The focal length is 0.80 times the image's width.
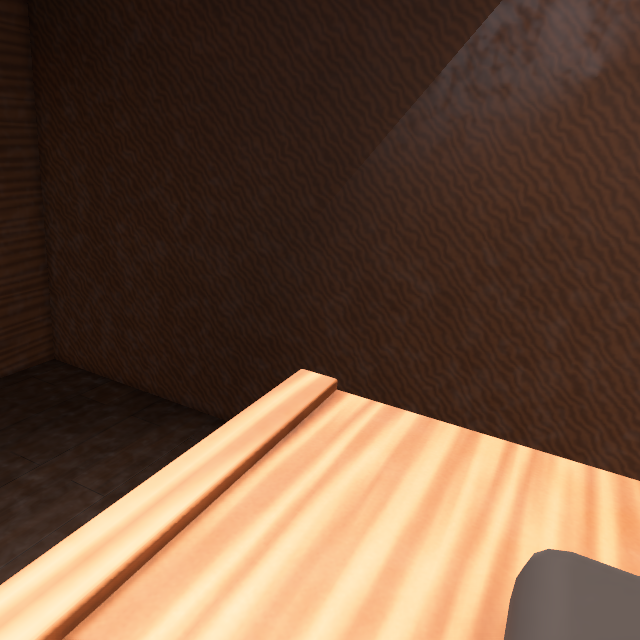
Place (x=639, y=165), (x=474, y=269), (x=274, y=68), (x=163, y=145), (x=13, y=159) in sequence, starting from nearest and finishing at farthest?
(x=639, y=165) < (x=474, y=269) < (x=274, y=68) < (x=163, y=145) < (x=13, y=159)

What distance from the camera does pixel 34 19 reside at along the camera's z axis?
5.386 ft

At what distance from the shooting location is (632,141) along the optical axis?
1043 mm

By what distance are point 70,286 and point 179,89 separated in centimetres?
84.9

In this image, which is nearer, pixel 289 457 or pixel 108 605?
pixel 108 605

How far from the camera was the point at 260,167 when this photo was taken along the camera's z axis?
4.673 ft

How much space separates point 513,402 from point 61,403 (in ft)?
4.661

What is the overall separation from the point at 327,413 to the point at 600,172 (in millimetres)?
1021

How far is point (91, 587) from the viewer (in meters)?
0.180

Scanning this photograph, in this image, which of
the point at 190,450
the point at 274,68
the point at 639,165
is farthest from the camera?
the point at 274,68

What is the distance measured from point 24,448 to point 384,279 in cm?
112.7

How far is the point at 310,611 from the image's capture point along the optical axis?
188 millimetres

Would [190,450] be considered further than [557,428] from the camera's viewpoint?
No

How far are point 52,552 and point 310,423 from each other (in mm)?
156

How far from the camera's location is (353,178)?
131.7 cm

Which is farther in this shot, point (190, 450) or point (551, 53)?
point (551, 53)

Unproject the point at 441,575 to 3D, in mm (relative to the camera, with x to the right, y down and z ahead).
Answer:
(50, 105, 211)

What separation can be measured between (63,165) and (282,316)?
0.946 m

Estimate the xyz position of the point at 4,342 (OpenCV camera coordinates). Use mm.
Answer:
(-1120, 80, 1828)

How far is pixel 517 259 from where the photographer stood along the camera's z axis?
47.04 inches

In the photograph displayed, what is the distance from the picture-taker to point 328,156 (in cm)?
133.1

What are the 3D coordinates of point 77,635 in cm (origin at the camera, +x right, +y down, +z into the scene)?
(-8.1, 10.5, 17.1)

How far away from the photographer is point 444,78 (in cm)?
116.5
